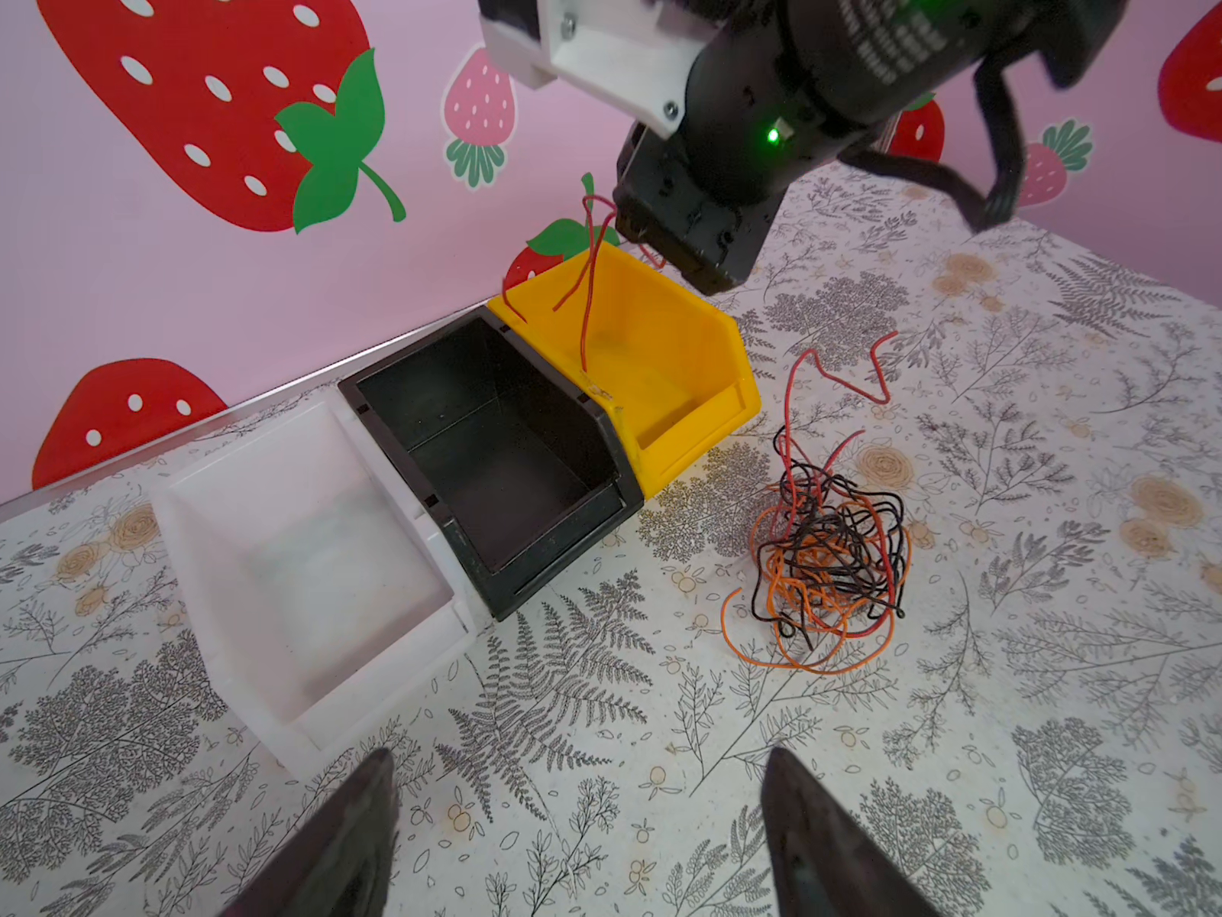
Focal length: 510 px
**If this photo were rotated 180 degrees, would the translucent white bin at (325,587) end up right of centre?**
yes

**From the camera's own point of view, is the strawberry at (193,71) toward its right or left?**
left

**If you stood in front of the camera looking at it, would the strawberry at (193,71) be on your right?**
yes

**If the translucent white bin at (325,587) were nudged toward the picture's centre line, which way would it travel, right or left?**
right

